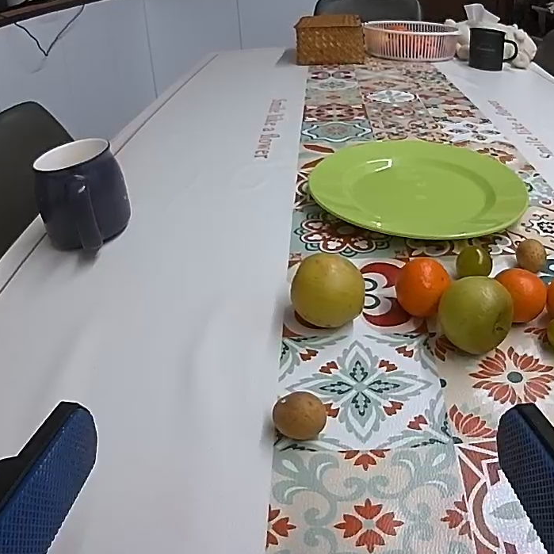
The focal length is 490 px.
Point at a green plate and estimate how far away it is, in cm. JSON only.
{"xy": [405, 189], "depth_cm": 48.1}
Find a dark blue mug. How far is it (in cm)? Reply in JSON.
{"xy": [79, 185], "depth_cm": 38.7}
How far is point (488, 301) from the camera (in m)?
0.276
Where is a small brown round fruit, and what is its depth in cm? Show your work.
Position in the image: (299, 414)
Endpoints: (272, 415), (326, 415)
Size in the image = 326 - 272 = 54 px
Real size ≈ 2.9 cm
Depth = focal length × real size / size in the image = 490 × 2.9 / 54 = 26.3 cm
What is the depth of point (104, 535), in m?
0.206
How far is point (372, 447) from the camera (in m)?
0.248
